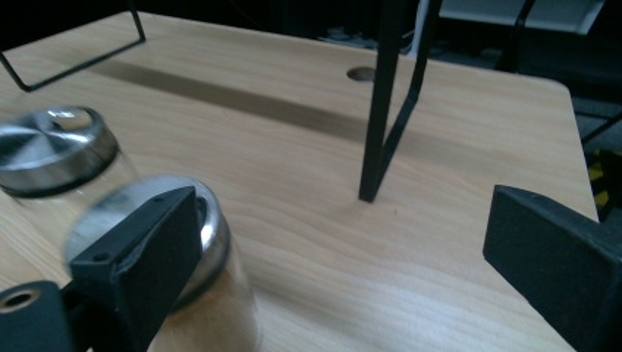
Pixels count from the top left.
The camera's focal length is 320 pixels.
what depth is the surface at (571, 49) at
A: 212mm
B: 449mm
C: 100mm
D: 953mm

D

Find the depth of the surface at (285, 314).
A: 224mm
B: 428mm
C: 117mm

A

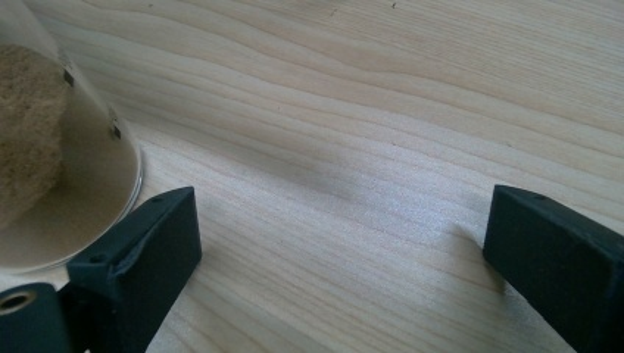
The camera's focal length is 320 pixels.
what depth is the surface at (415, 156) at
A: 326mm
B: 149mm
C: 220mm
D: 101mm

B

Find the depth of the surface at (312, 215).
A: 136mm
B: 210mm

A

